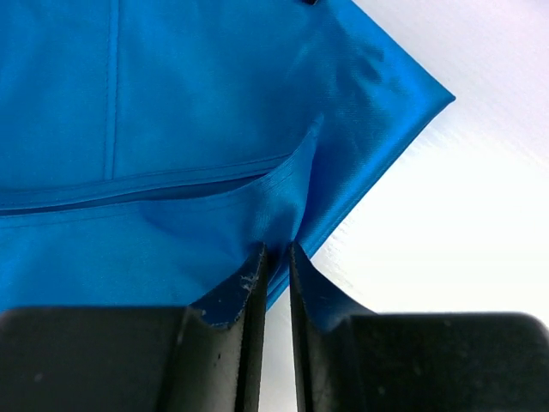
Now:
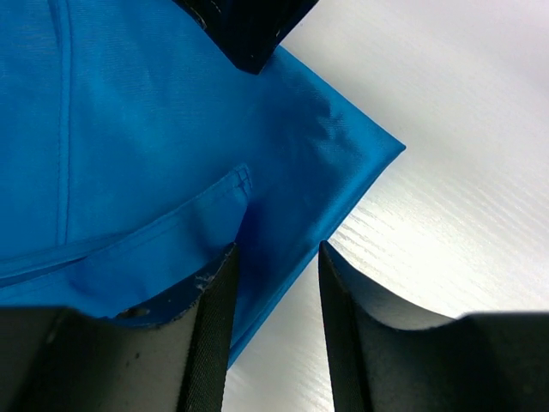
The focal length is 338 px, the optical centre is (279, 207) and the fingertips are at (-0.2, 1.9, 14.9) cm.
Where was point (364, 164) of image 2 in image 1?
[413, 112]
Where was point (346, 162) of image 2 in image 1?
[400, 107]
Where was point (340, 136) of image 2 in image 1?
[392, 82]
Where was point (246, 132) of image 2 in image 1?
[297, 74]
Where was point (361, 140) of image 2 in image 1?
[412, 89]
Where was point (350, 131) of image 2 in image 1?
[402, 79]
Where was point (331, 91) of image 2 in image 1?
[385, 36]
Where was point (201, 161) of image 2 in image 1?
[251, 102]
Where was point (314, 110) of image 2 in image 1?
[367, 53]
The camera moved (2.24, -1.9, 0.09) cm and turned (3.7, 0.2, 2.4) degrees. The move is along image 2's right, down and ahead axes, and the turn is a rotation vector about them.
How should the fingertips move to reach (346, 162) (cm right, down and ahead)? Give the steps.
Same point in image 1: (400, 107)
Lens distortion: small
Without the rotation = (400, 107) rotated by (-3.7, -0.2, -2.4) degrees = (393, 126)
Disparity in x = 393 - 346 = 47 px
Pixels from centre = 393 - 279 = 114 px
Depth = (focal length * move right - pixels from centre * move ahead) / disparity = (338 * 2.24 - 114 * 0.09) / 47 = (757.12 - 10.26) / 47 = 746.86 / 47 = 15.9 cm
Right of the camera = (x - centre x) * depth / focal length = (346 - 279) * 15.9 / 338 = 3.2 cm
Down from the camera = (y - centre y) * depth / focal length = (162 - 207) * 15.9 / 338 = -2.1 cm
From the fingertips = (right, down, depth) - fingertips = (3.2, -2.1, 15.9) - (-0.2, 1.9, 14.9) = (3.4, -4.0, 1.0) cm
Between the fingers? no
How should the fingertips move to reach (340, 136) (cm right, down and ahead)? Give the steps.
Same point in image 1: (392, 82)
Lens distortion: small
Without the rotation = (392, 82) rotated by (-3.7, -0.2, -2.4) degrees = (383, 102)
Disparity in x = 383 - 340 = 43 px
Pixels from centre = 383 - 279 = 104 px
Depth = (focal length * move right - pixels from centre * move ahead) / disparity = (338 * 2.24 - 104 * 0.09) / 43 = (757.12 - 9.36) / 43 = 747.76 / 43 = 17.4 cm
Right of the camera = (x - centre x) * depth / focal length = (340 - 279) * 17.4 / 338 = 3.1 cm
Down from the camera = (y - centre y) * depth / focal length = (136 - 207) * 17.4 / 338 = -3.7 cm
From the fingertips = (right, down, depth) - fingertips = (3.1, -3.7, 17.4) - (-0.2, 1.9, 14.9) = (3.3, -5.6, 2.5) cm
Between the fingers? no
